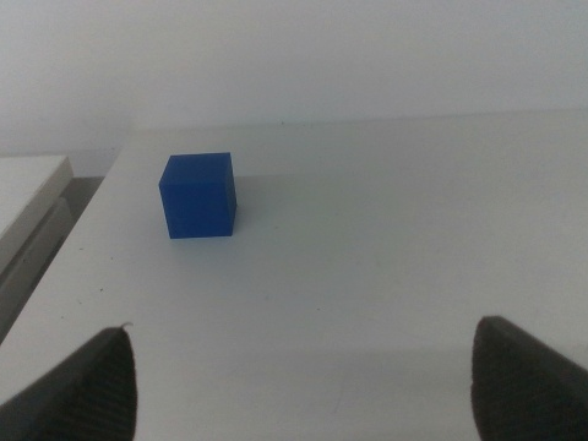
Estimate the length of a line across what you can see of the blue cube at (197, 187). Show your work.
True span ≈ 6.7 cm
Endpoints: (195, 155), (200, 237)
Apparent span = sqrt((200 - 195)^2 + (237 - 155)^2) = 82 px
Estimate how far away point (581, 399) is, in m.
0.08
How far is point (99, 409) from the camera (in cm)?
10.0
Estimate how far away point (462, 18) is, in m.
0.55
